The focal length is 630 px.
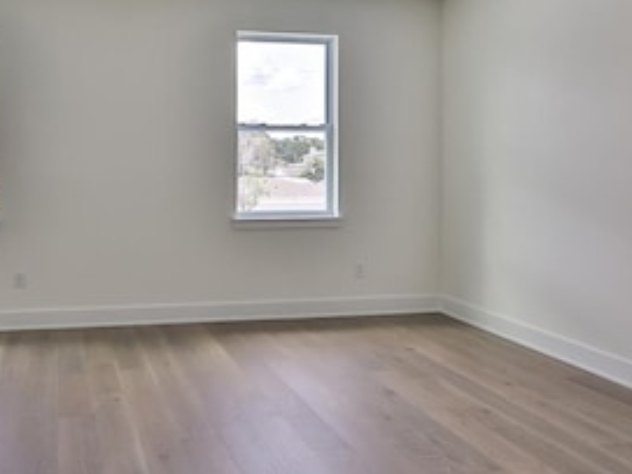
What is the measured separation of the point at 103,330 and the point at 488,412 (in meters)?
2.48

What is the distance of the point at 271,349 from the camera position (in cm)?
416

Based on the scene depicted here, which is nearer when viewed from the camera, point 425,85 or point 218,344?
point 218,344

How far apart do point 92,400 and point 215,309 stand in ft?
5.63

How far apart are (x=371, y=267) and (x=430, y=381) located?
5.15 feet

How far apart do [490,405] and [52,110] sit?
10.6 feet

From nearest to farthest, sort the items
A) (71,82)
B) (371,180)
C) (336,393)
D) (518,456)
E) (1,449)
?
(1,449) < (518,456) < (336,393) < (71,82) < (371,180)

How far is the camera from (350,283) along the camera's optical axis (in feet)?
16.9

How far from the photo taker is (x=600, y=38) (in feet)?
12.9

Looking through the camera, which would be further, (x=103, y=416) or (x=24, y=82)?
(x=24, y=82)

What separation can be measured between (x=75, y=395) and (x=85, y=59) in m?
2.37

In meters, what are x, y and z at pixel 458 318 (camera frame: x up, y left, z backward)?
(-0.59, -1.01, -5.24)

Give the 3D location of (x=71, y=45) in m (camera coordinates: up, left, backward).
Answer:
(1.37, 1.74, -4.11)

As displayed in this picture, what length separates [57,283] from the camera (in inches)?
168

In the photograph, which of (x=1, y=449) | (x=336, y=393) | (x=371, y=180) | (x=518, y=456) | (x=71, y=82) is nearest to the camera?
(x=1, y=449)

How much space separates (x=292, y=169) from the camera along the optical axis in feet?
16.3

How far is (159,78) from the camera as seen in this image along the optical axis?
14.5 feet

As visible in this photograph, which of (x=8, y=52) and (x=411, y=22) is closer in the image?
(x=8, y=52)

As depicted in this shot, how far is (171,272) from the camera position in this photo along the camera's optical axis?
4.59 metres

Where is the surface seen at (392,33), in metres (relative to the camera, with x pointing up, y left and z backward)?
(1.62, -0.57, -5.09)

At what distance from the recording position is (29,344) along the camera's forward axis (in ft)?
12.8

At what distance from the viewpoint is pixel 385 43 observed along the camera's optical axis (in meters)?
5.07

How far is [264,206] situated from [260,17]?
4.76 feet
